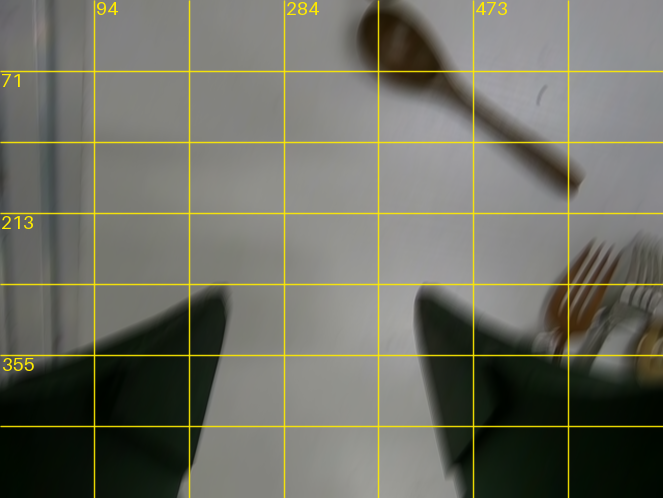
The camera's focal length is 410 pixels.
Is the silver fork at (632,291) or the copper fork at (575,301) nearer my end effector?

The copper fork is nearest.

